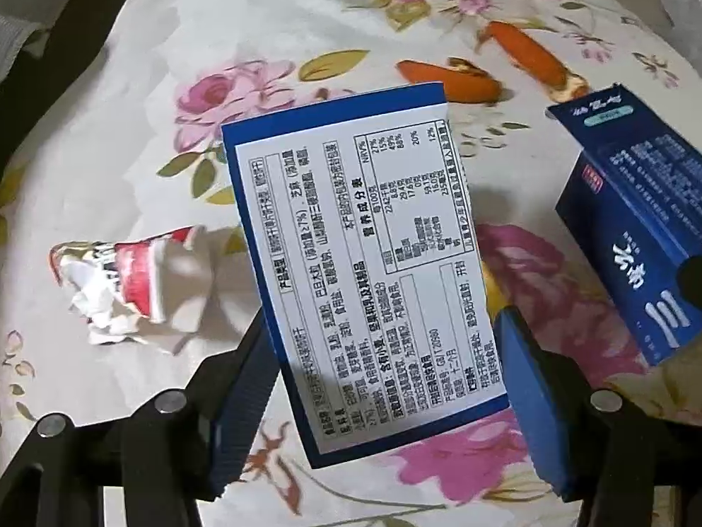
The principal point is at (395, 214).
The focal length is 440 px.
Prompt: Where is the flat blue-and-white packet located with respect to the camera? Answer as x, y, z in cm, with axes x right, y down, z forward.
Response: (-0.6, 1.3, 10.3)

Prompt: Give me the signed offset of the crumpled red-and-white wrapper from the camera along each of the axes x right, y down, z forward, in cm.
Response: (-10.9, 3.3, 16.4)

